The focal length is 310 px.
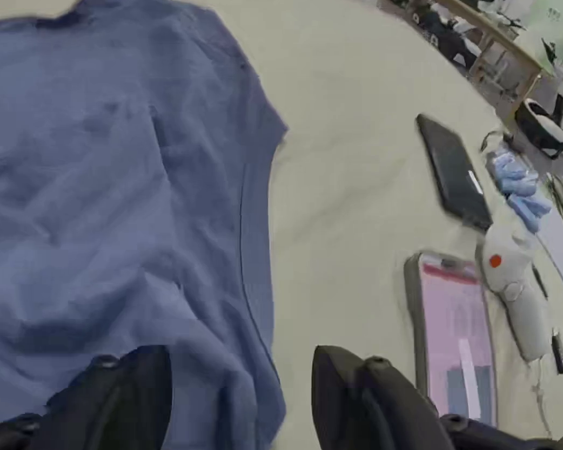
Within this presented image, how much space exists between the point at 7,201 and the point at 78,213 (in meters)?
0.054

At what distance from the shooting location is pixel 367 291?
0.201 m

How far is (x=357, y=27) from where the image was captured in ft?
1.802

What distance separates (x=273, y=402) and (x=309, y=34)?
0.487 metres

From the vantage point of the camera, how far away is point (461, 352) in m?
0.189

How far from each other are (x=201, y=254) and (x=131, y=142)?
9.0 centimetres

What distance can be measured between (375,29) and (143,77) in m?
0.588

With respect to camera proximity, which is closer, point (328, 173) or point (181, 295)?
point (181, 295)

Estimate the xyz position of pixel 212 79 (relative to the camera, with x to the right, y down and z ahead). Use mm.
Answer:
(-61, -134, 255)

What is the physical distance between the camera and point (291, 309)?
177mm

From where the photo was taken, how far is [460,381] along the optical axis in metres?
0.176

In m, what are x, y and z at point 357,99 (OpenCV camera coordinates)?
(0.094, -0.148, 0.342)

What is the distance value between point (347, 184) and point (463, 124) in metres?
0.338

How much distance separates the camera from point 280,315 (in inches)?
6.80

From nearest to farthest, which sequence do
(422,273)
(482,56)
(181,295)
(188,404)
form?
(188,404) < (181,295) < (422,273) < (482,56)

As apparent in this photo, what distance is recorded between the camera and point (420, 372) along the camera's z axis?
177mm

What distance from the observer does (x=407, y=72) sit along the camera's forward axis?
18.70 inches

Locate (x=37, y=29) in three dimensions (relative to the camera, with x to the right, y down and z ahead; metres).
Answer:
(-0.288, -0.240, 0.238)

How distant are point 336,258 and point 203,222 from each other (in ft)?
0.301

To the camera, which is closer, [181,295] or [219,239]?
[181,295]

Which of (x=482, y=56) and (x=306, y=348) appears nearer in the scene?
(x=306, y=348)

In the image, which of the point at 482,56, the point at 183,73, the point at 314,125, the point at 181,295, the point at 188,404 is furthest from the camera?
the point at 482,56

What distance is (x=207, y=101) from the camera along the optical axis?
0.770ft
